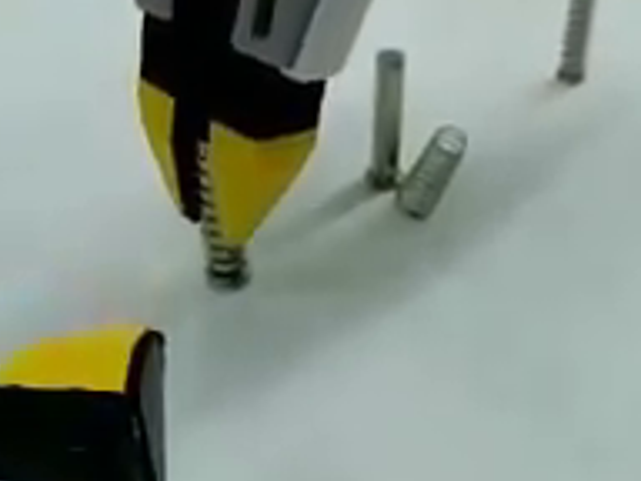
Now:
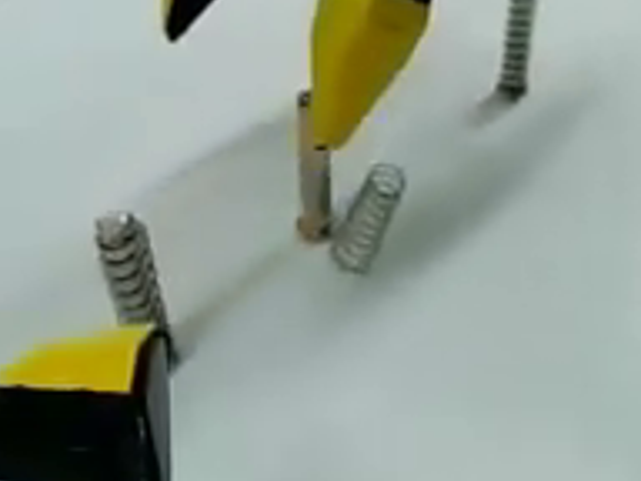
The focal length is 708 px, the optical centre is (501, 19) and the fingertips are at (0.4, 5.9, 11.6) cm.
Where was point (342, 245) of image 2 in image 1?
[406, 193]
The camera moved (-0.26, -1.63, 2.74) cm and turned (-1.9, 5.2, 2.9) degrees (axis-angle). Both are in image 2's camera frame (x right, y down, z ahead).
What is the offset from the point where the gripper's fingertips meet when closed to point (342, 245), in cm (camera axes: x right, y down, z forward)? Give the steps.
Same point in image 1: (406, 193)
Lens distortion: too large to triangulate
Estimated depth ≈ 24.4 cm
Right of the camera ≈ -5.8 cm
Down from the camera ≈ 8.2 cm
Offset = (right, down, depth) − fingertips = (-5.8, 8.2, 24.4) − (0.4, 5.9, 11.6) = (-6.2, 2.3, 12.8) cm
Would closing now pinch that exact spot? no
